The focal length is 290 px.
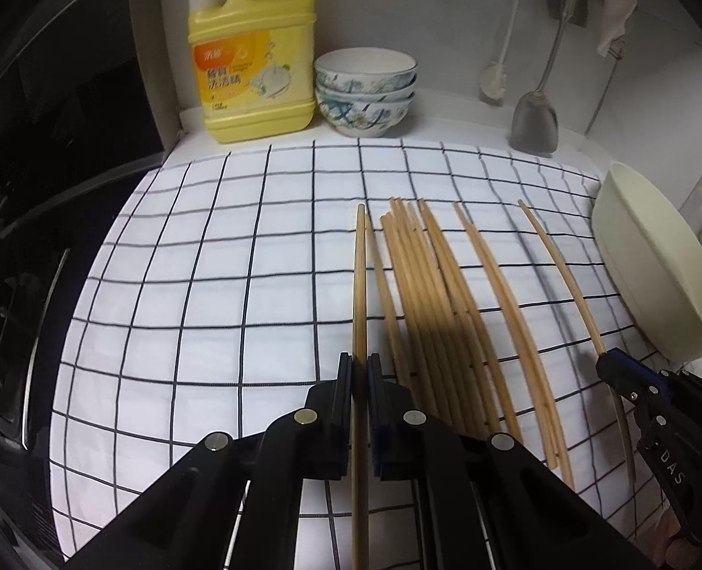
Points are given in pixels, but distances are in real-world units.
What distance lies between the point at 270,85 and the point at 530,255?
0.32 m

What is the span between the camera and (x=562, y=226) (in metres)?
0.25

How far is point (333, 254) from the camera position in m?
0.21

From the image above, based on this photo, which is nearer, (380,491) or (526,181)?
(380,491)

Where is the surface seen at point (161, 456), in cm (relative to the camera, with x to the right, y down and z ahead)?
(-11.6, 10.3, 12.0)

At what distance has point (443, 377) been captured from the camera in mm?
159

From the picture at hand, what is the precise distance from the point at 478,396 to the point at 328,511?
0.360 feet

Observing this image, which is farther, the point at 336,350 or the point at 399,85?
the point at 399,85

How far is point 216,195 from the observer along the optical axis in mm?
240

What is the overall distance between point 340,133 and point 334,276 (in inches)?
8.63

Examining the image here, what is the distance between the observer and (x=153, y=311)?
6.83 inches

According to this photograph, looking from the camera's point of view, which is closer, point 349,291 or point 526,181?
point 349,291

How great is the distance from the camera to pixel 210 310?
17.9 centimetres

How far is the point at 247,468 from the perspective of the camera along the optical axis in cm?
6.2

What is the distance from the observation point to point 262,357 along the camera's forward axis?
16.3 centimetres

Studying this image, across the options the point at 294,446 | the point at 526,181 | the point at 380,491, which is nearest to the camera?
the point at 294,446

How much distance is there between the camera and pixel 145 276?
188 millimetres

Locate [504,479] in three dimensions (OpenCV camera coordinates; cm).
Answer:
(3.5, 4.5, 4.7)

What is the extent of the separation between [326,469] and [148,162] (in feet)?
1.34

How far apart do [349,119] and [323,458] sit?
311mm

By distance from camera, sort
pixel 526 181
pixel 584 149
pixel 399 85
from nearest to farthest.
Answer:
pixel 399 85
pixel 526 181
pixel 584 149

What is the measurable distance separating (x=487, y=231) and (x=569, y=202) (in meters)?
0.17

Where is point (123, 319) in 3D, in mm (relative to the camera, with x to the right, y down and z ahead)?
(-173, 25, 164)
